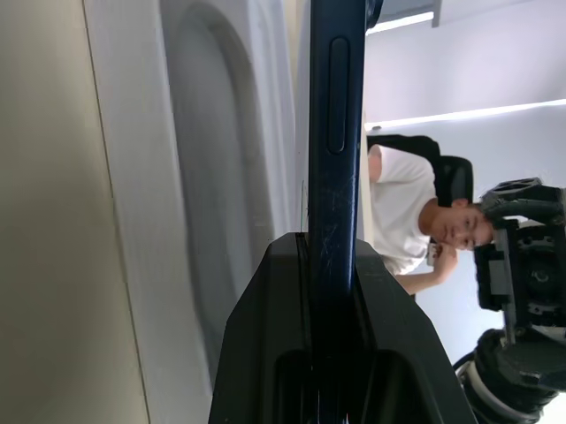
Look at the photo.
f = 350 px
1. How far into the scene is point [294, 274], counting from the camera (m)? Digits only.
0.072
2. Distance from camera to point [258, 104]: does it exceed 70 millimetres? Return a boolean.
True
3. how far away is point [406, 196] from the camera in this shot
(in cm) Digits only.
106.5
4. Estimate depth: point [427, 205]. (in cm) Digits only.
106.9
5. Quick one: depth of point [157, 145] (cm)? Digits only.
9.8
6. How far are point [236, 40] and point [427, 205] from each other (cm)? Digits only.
103.2
